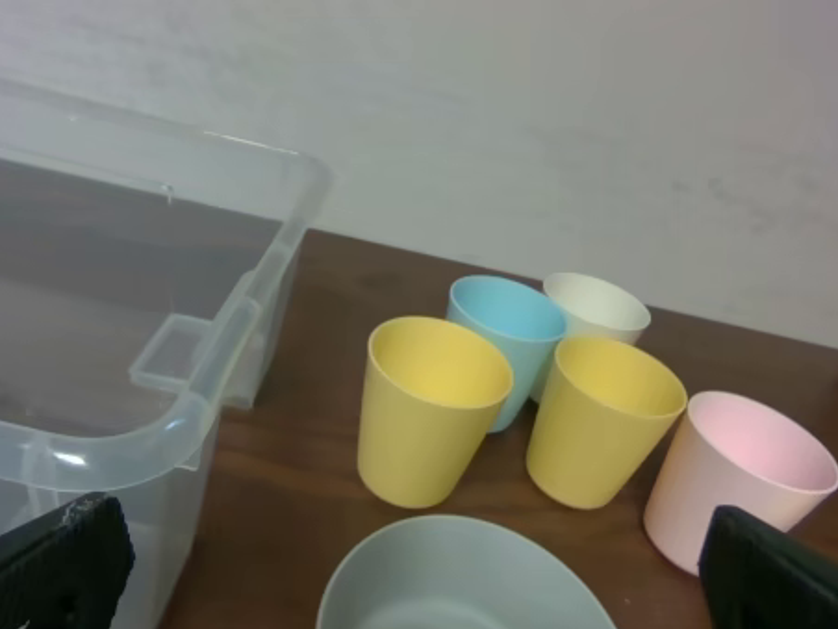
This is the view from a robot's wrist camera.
Measured from the gripper's fingertips, which is closer: the white bowl seen at 451,594 or the container seen at 60,234?

The white bowl.

in this photo, which way does the blue cup seen at 508,312 have to slide to end up at the container seen at 60,234: right or left?

Left.

When the white bowl seen at 451,594 is moved to the blue cup seen at 508,312, is the motion up or down in the image?

Up.

Seen from the camera, does the white bowl seen at 451,594 appear closer or farther than the blue cup seen at 508,312?

Closer.

